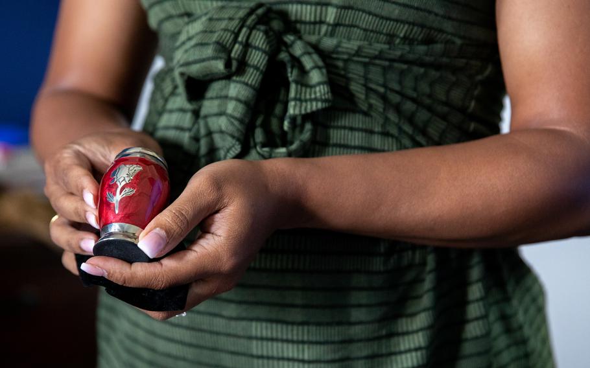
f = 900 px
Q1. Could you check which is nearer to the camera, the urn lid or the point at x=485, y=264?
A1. urn lid

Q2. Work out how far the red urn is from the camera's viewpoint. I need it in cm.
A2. 53.4

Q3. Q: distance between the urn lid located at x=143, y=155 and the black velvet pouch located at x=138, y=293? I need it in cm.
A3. 9.0

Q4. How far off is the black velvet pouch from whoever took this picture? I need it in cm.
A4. 52.2

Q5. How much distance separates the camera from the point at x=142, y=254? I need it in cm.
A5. 50.8

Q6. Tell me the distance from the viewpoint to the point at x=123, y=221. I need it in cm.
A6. 52.7

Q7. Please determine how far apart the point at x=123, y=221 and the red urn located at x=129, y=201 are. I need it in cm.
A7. 1.4

